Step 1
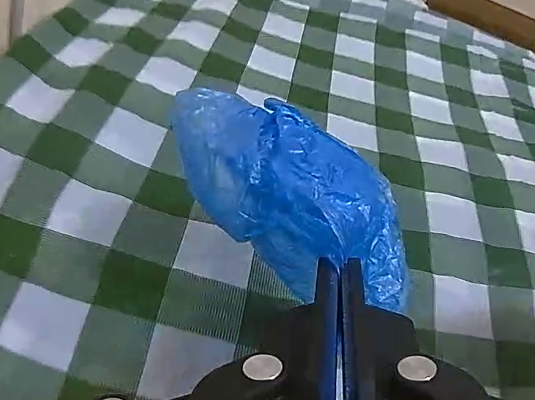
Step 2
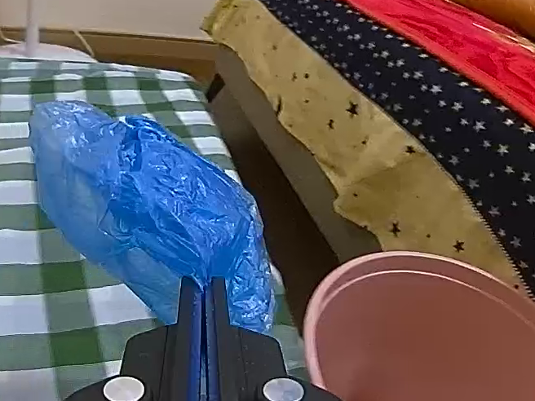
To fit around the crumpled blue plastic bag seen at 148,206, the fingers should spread 0.043 meters.
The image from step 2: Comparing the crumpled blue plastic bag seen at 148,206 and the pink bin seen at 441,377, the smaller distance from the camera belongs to the crumpled blue plastic bag.
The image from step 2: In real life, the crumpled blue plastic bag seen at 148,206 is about 0.089 meters long.
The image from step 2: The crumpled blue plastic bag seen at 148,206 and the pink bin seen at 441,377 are 0.417 meters apart.
